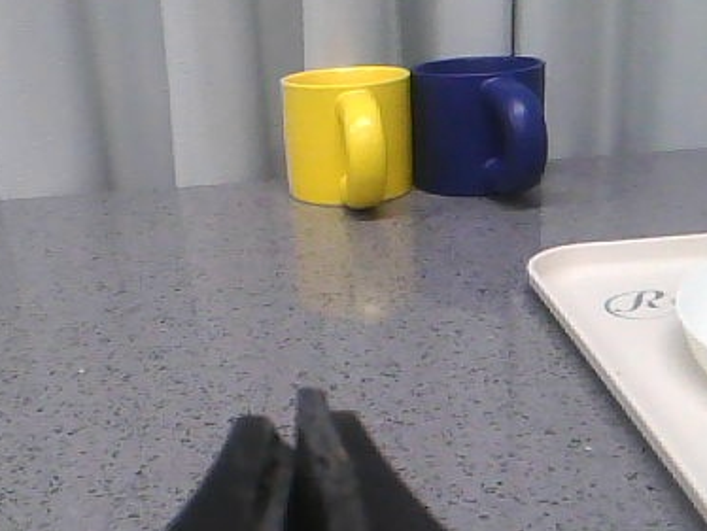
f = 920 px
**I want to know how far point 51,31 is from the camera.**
~66.5cm

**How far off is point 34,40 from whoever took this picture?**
~66.4cm

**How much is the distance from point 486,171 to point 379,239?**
~10.5cm

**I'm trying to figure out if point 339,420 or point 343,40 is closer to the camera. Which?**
point 339,420

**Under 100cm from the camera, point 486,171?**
yes

